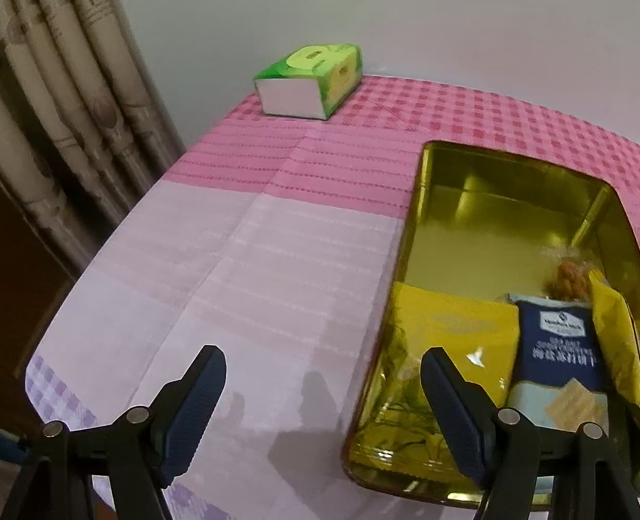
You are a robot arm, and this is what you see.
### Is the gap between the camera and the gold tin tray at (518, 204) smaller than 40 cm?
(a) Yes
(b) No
a

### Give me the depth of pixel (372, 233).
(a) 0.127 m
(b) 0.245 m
b

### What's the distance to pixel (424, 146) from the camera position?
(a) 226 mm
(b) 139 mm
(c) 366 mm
a

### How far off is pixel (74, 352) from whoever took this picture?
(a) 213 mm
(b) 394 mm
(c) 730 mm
a

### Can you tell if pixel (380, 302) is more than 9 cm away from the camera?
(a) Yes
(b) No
a

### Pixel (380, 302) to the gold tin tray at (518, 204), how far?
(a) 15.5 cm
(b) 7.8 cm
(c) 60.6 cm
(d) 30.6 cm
a

